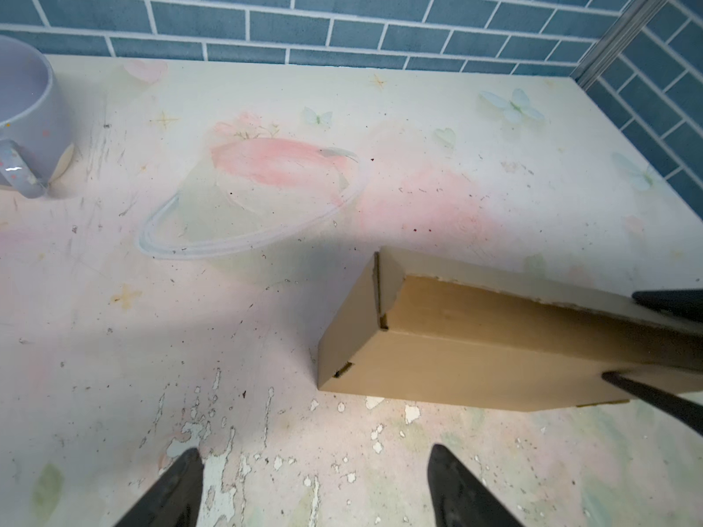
Measured in 3D, the distance from point x=526, y=210 to point x=274, y=58 is 17.3 inches.
Weighing point x=526, y=210 against point x=5, y=209 for camera distance, the nearer is point x=5, y=209.
Measured from the camera, point x=501, y=309 is 5.8 inches away.
